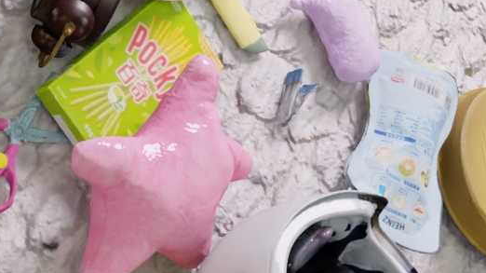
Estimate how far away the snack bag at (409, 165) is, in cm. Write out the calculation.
Edges: (415, 58), (392, 241)
Real size ≈ 18.2 cm
Apparent size = √((415 − 392)² + (241 − 58)²) = 184 px
Focal length ≈ 850 px
Distance from the camera = focal length × real size / apparent size = 850 × 18.2 / 184 = 84.1 cm
